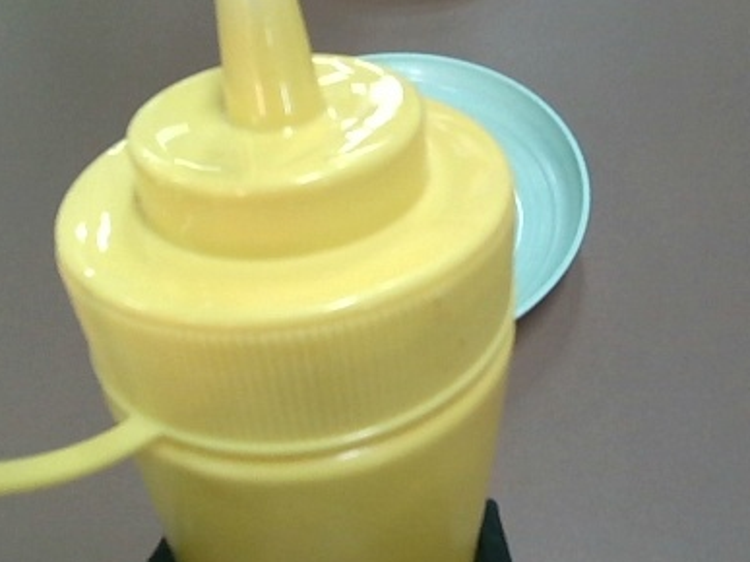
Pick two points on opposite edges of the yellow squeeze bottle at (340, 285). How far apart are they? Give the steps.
True size ≈ 4.8 cm
Edge pixels: (66, 285), (512, 285)
Apparent size = 512 − 66 = 446 px
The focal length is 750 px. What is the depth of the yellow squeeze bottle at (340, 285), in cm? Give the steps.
Distance from the camera = focal length × true size ÷ apparent size = 750 × 4.8 ÷ 446 = 8.1 cm
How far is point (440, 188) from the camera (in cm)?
8.5
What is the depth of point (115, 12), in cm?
51.5
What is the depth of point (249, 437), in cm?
8.1
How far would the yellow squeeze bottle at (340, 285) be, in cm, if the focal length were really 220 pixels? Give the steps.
Distance from the camera = focal length × true size ÷ apparent size = 220 × 4.8 ÷ 446 = 2.4 cm
